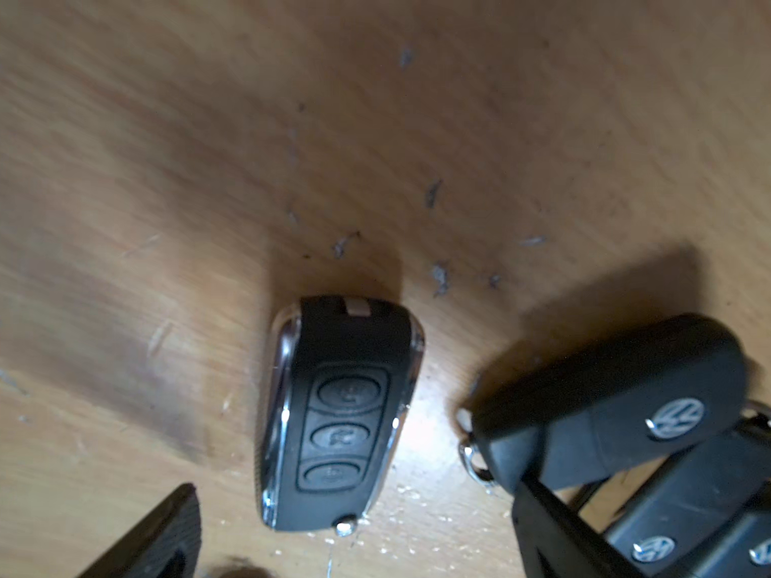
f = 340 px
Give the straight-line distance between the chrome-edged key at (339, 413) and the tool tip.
3.5 cm
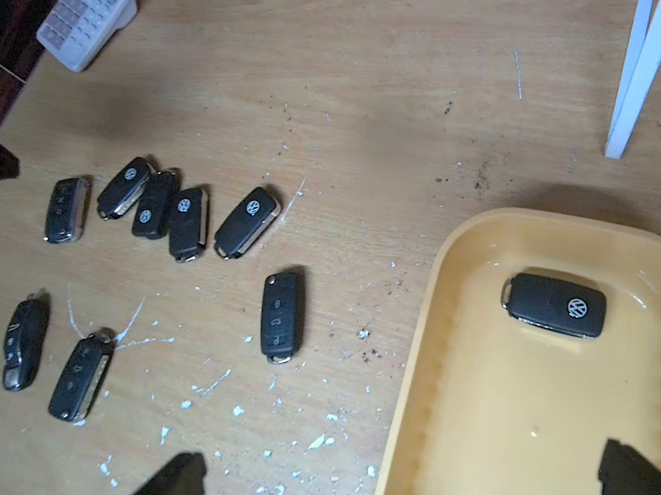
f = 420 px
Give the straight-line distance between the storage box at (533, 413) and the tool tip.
22.7 cm
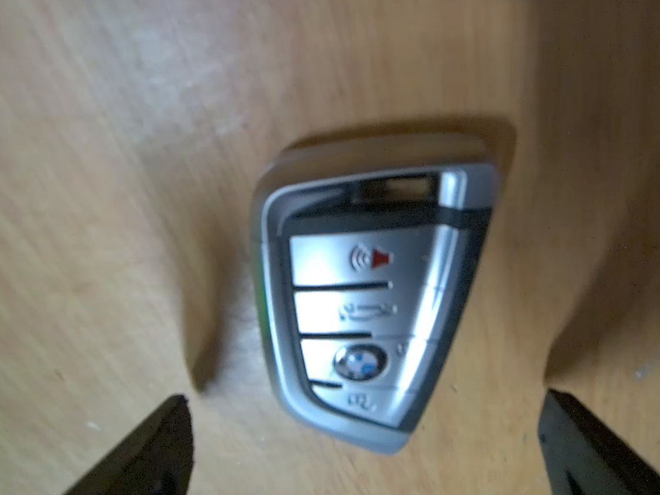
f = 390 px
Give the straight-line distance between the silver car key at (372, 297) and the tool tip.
3.8 cm
